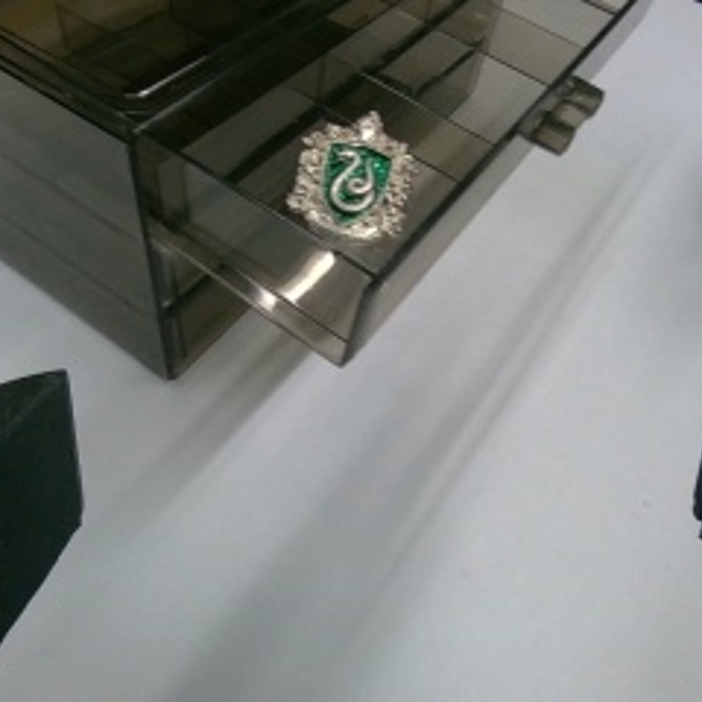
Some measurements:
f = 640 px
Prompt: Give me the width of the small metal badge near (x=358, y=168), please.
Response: 3.0 centimeters

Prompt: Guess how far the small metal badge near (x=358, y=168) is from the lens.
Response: 17.8 centimeters

